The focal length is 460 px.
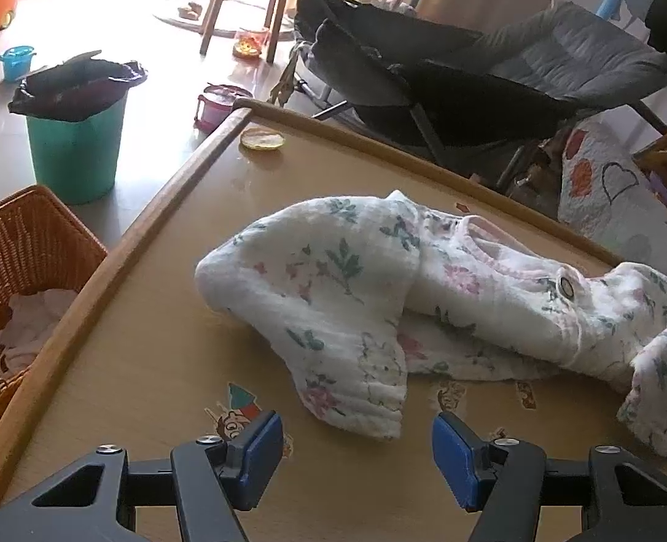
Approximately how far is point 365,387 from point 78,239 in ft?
1.85

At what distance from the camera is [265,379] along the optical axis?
205 millimetres

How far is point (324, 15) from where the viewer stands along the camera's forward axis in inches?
38.25

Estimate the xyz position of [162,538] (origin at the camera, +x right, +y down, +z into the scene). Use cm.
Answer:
(-6.4, 9.5, 13.8)

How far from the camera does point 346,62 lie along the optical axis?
2.253 ft

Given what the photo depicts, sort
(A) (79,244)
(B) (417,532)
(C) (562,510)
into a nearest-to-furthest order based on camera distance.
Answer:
(B) (417,532) → (C) (562,510) → (A) (79,244)

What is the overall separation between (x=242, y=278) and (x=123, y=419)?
0.08 m

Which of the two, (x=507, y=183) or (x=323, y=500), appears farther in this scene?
(x=507, y=183)

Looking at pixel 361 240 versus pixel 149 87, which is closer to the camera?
pixel 361 240

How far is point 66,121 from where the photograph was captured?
715 millimetres

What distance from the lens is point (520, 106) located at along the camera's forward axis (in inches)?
30.49

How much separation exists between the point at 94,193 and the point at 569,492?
100.9cm

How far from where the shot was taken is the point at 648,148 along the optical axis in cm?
127.2

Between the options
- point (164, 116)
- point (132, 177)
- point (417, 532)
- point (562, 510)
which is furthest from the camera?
point (164, 116)

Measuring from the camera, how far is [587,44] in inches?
35.91

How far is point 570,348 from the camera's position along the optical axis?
0.24m

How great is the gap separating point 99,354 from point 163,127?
1169mm

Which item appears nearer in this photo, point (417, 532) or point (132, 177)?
point (417, 532)

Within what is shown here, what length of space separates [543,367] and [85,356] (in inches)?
10.17

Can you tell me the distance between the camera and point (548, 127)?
32.04 inches

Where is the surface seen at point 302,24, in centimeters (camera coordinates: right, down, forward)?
(-7.7, -56.6, 95.0)

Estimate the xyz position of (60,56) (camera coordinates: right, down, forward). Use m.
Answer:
(-1.043, -0.840, 1.394)

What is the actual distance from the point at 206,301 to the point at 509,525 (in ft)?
0.55
